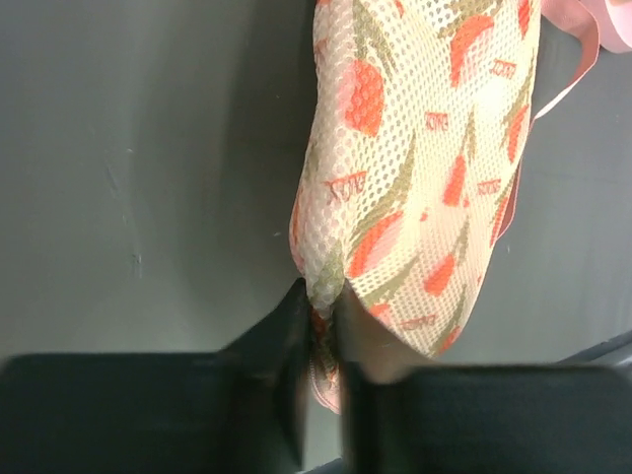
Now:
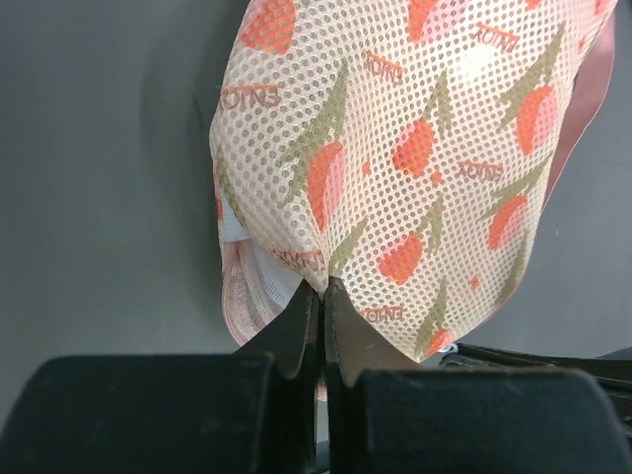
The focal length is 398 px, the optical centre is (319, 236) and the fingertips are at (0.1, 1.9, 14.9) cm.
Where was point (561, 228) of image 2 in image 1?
[516, 244]
